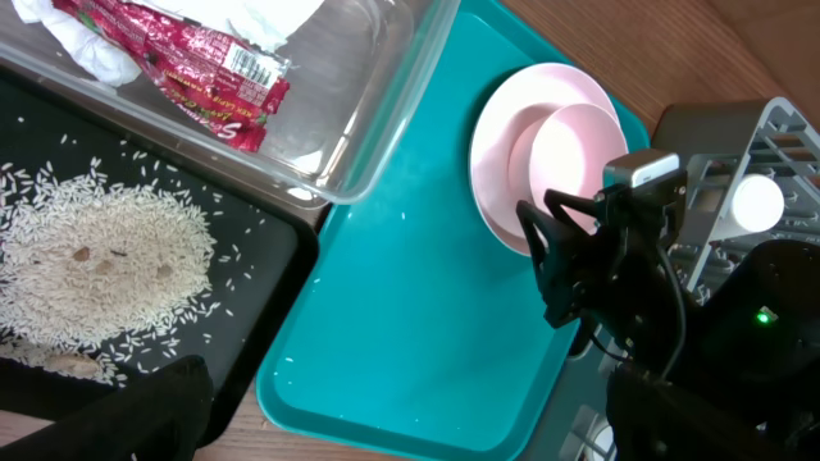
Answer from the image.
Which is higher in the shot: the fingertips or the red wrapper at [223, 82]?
the red wrapper at [223, 82]
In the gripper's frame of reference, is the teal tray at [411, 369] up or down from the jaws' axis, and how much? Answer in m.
down 0.223 meters
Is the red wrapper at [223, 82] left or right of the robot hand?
left
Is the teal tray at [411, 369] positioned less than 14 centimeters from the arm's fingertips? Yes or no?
no
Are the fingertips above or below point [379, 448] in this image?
above
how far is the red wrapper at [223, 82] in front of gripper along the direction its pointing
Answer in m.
0.220 meters
